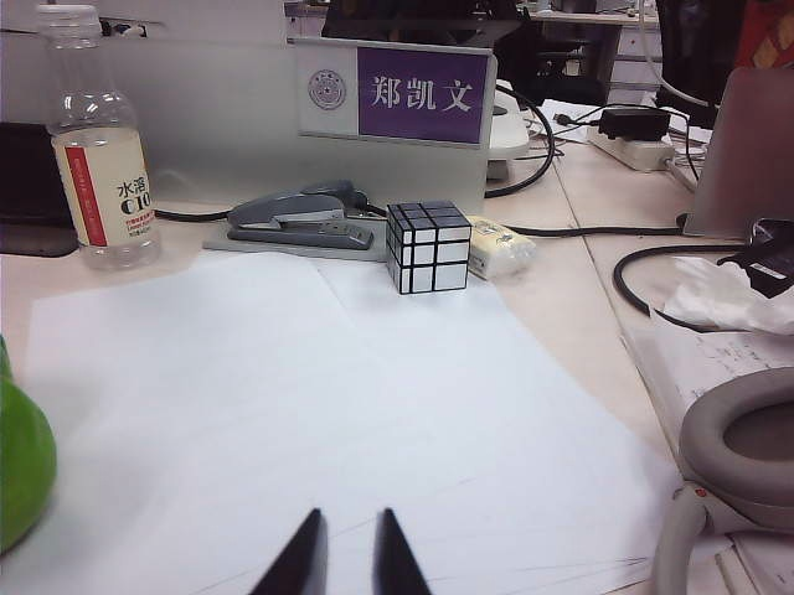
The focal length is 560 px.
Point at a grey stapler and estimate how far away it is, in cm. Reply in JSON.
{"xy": [304, 217], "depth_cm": 51.8}
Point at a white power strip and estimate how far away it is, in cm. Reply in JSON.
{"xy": [643, 155], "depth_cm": 76.1}
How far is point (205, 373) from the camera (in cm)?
36.2
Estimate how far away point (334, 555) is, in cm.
25.4
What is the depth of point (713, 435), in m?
0.267
